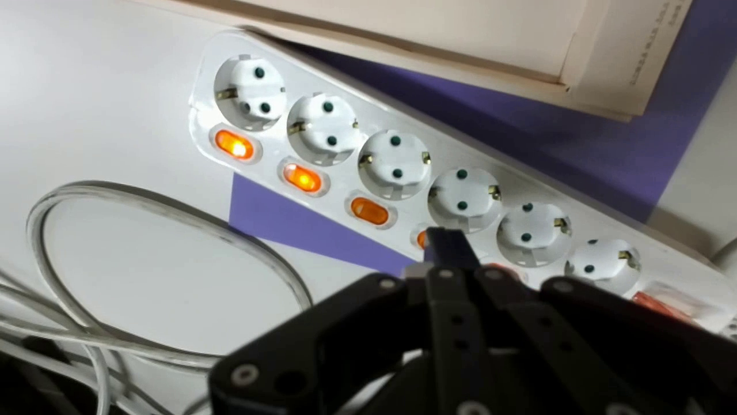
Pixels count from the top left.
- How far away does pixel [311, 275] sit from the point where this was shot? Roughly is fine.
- 30 cm
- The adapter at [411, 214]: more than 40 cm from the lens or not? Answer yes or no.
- No
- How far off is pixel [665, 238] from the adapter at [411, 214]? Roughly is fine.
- 14 cm
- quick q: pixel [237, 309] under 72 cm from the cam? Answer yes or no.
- Yes
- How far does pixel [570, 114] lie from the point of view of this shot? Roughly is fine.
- 24 cm
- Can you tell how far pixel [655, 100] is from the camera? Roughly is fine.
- 23 cm
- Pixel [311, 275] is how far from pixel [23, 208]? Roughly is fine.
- 22 cm
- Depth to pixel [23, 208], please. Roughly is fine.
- 31 cm
